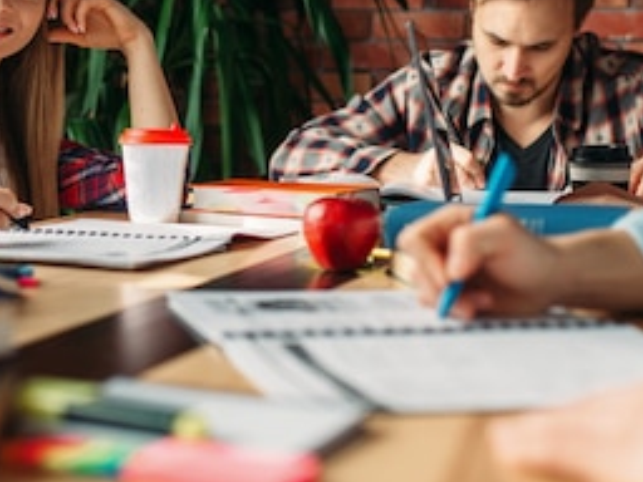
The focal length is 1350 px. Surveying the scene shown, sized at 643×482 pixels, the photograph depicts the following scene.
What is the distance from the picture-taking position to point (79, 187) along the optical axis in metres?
2.21

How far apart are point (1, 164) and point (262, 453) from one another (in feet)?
5.45

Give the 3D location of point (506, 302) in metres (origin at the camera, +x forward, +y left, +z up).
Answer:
(1.03, -0.14, -0.04)

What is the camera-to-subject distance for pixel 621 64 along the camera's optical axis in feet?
9.12

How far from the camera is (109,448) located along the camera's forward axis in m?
0.62

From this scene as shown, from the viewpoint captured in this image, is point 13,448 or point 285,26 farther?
point 285,26

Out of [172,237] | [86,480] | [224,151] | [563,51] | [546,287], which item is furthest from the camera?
[224,151]

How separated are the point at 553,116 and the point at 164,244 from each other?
4.85 ft

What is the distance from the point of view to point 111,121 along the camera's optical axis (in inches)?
127

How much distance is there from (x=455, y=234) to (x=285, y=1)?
8.41 feet

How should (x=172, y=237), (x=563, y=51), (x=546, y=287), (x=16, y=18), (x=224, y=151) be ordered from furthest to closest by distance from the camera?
(x=224, y=151) > (x=563, y=51) > (x=16, y=18) > (x=172, y=237) > (x=546, y=287)

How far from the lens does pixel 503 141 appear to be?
2790 mm

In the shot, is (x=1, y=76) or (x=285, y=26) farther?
(x=285, y=26)

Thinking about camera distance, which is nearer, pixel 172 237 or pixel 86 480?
pixel 86 480

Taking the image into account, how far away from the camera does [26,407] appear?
692mm

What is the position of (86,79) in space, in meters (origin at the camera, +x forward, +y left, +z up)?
(3.26, 0.57, 0.40)

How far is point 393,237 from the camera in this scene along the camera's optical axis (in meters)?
1.38

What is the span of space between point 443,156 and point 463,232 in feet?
2.10

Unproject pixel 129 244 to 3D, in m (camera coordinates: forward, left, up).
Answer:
(1.44, 0.21, 0.00)

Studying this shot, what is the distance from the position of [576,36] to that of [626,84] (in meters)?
0.16

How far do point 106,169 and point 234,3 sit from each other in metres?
1.20

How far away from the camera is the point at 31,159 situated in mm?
2178

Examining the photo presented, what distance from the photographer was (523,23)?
258 cm
